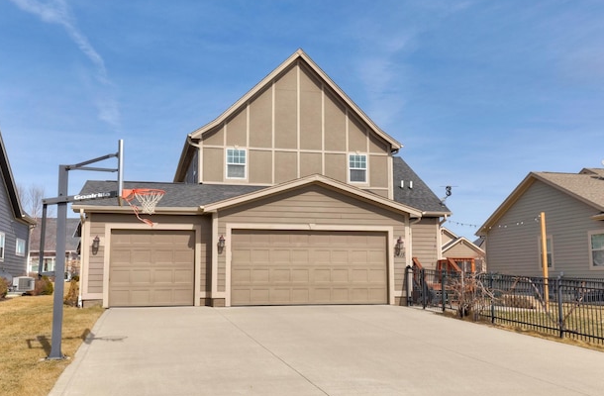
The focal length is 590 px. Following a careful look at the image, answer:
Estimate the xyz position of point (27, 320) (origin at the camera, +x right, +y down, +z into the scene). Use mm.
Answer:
(-6737, 2998, 14472)

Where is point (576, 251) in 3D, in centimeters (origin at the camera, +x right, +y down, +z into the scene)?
(1130, 222, 2422)

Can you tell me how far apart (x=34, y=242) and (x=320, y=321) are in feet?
159

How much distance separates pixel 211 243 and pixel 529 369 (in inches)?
453

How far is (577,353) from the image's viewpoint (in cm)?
1083

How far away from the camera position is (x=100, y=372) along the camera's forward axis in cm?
859

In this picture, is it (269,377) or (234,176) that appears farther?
(234,176)

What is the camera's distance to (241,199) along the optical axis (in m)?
18.3

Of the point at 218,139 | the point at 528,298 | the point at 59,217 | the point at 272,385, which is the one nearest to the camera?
the point at 272,385

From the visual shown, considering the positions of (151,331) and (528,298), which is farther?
(528,298)

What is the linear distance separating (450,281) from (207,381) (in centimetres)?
1065

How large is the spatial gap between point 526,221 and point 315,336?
60.2 ft

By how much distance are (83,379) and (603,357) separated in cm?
868

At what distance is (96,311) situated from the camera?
1647 centimetres

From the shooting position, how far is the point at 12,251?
2817cm

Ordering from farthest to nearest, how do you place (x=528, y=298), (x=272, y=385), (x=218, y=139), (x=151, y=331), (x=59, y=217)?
1. (x=218, y=139)
2. (x=528, y=298)
3. (x=151, y=331)
4. (x=59, y=217)
5. (x=272, y=385)

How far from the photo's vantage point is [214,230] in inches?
723

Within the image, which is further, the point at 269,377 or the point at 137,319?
the point at 137,319

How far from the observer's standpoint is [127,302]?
18096 millimetres

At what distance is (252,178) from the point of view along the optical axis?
2195 cm

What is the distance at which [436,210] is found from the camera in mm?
22165

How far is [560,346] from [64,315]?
1187 centimetres

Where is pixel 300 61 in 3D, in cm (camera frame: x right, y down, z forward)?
(-6, -529, 2288)
